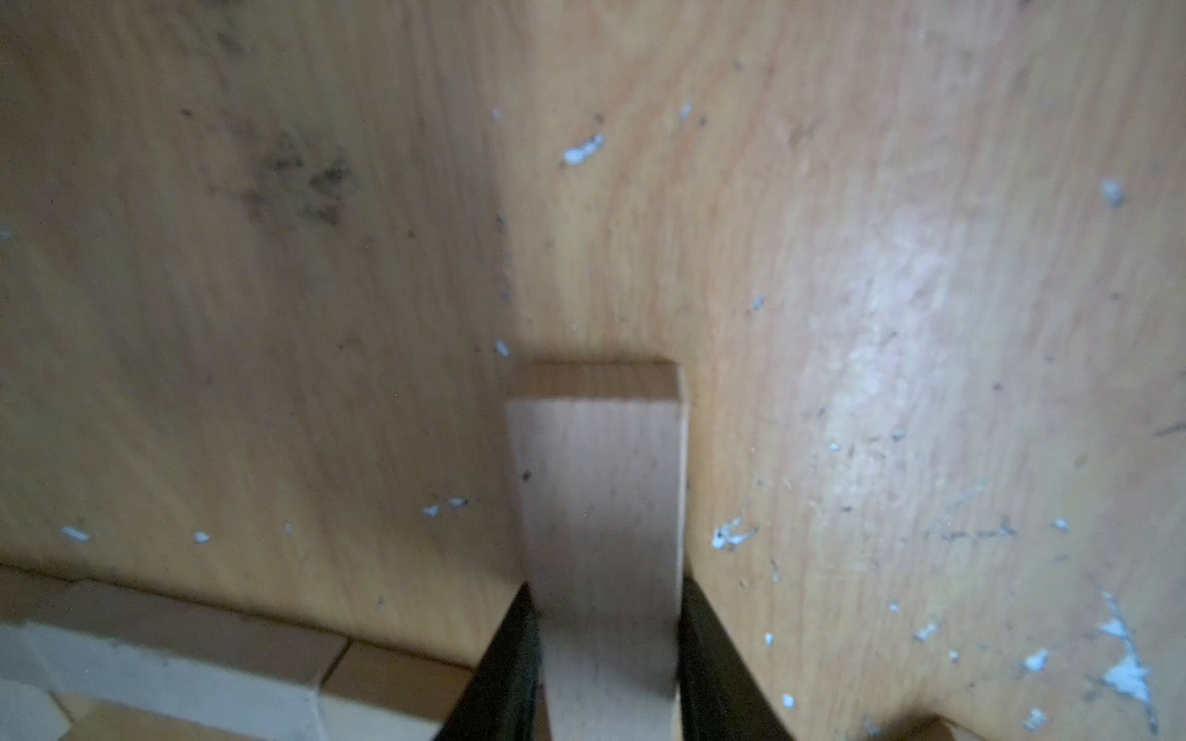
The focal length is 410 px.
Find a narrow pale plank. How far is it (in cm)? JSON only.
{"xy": [615, 667], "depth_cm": 8.4}
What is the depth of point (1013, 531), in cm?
7.7
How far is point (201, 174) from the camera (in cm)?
7.5
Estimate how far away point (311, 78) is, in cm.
6.6
